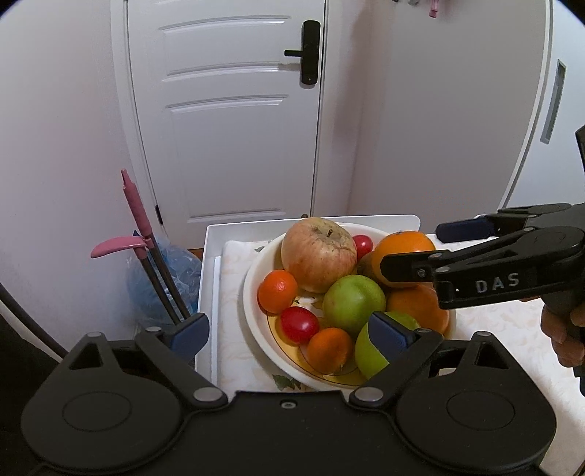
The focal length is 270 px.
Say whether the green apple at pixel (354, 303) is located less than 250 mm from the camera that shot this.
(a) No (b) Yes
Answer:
(b)
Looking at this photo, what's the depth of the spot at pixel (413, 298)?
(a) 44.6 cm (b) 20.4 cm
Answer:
(b)
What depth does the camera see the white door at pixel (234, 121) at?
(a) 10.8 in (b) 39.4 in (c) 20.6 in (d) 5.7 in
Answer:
(b)
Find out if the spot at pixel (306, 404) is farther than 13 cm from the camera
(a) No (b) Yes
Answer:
(a)
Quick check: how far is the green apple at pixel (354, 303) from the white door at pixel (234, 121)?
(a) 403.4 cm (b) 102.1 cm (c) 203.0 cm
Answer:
(b)
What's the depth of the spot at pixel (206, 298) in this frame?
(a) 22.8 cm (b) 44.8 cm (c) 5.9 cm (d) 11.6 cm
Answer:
(a)
